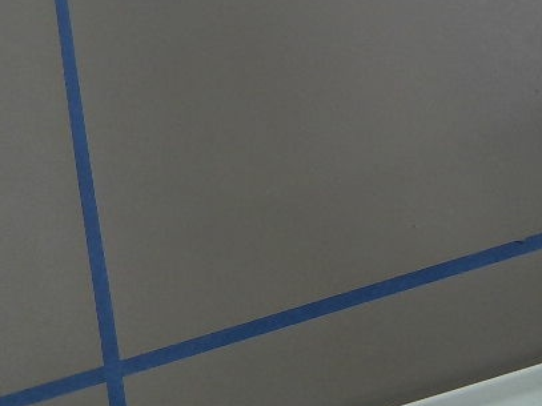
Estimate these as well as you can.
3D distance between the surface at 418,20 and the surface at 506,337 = 24 centimetres
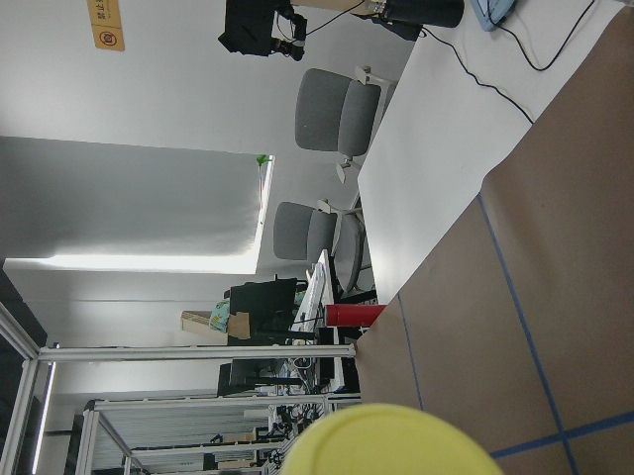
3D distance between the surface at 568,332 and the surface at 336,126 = 209 centimetres
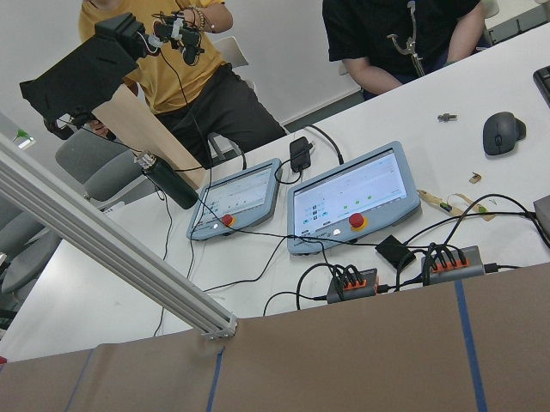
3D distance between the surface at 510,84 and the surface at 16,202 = 94 centimetres
